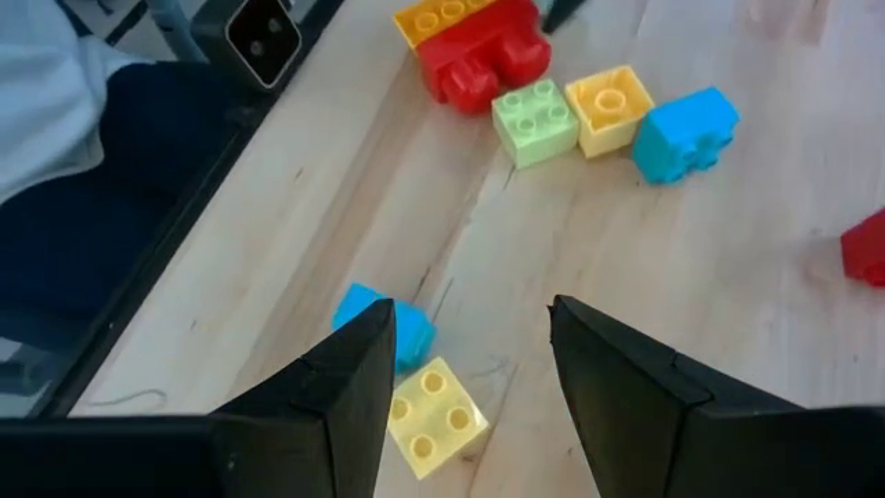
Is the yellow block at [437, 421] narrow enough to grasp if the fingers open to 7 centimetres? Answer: yep
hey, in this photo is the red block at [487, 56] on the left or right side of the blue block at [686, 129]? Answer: left
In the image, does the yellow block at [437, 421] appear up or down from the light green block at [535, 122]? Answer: down
